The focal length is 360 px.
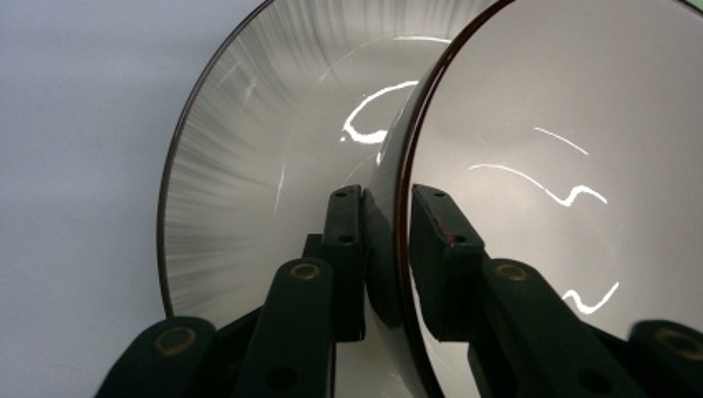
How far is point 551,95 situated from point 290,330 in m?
0.105

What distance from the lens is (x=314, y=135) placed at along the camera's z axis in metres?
0.124

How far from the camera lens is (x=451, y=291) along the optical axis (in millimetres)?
71

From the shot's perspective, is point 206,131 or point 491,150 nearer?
point 206,131

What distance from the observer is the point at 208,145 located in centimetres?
10.0

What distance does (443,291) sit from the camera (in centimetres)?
7.1

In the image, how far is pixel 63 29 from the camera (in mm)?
116

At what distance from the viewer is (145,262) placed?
0.116m

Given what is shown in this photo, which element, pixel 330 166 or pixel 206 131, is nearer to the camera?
pixel 206 131

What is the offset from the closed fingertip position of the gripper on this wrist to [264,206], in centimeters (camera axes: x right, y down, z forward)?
(-3.9, -0.4, 0.5)

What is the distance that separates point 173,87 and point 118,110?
0.062 ft

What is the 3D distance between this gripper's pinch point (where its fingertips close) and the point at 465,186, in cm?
3.0

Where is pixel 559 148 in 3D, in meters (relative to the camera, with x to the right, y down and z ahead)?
(0.073, -0.017, 0.124)

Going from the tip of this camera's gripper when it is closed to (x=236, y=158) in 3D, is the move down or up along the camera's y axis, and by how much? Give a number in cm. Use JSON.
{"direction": "up", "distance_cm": 1.9}

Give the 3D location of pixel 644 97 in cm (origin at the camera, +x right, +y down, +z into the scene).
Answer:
(9.2, -3.2, 11.2)

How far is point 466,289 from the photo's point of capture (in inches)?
2.79

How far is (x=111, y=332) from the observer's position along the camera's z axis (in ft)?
0.367

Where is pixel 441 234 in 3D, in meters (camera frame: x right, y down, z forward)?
(0.018, 0.007, 0.072)

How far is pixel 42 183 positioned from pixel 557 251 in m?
0.176

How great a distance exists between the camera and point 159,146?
12.0cm

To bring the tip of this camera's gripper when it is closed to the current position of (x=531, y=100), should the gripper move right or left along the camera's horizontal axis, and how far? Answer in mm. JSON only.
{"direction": "right", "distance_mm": 44}

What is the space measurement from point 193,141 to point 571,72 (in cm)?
11.5

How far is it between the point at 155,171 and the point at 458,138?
99mm

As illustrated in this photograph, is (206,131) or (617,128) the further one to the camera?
(617,128)

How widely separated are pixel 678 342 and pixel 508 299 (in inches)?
1.02
